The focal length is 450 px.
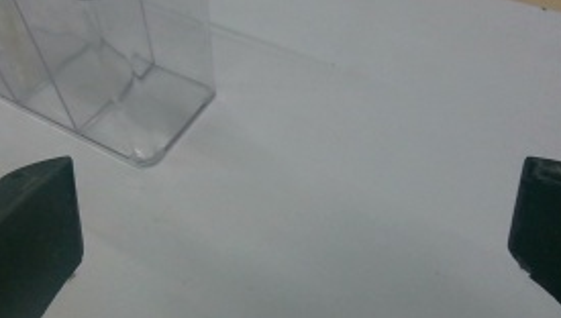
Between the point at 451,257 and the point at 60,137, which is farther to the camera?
the point at 60,137

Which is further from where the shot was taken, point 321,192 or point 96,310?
point 321,192

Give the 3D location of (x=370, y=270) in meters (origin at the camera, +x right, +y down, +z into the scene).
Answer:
(0.034, 0.042, 0.174)

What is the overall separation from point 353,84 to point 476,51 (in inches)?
3.05

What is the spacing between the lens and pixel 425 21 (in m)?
0.27

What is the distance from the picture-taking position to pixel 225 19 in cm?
27.0

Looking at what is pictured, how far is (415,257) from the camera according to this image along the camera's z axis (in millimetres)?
178

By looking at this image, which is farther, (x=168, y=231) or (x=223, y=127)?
(x=223, y=127)

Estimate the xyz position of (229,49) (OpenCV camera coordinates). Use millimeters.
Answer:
(-30, -63, 252)

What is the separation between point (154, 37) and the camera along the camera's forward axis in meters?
0.17

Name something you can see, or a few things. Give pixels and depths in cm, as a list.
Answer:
- holder (60, 33): 15.2 cm

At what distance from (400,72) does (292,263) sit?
5.03 inches

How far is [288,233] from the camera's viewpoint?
182 mm

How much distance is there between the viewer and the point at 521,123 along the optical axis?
22.3 centimetres

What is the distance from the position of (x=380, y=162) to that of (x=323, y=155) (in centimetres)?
2.6

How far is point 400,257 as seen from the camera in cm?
17.7

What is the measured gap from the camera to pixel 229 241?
179 mm

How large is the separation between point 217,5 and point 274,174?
138 mm
